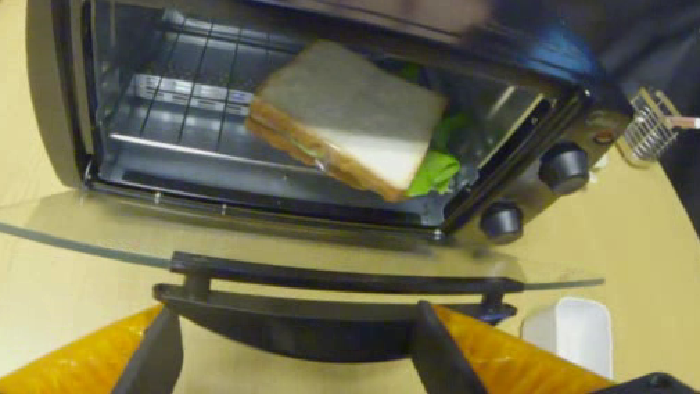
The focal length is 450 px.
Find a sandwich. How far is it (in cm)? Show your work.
Pixel: (341, 114)
Edge pixels: (267, 78), (426, 155)
Apparent size = sqrt((426 - 267)^2 + (155 - 78)^2) = 177 px
Actual size: about 11.0 cm
Distance from the camera = focal length * actual size / apparent size = 450 * 11.0 / 177 = 28.0 cm
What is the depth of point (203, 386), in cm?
22.0
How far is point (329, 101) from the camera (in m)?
0.28
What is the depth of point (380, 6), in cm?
20.3
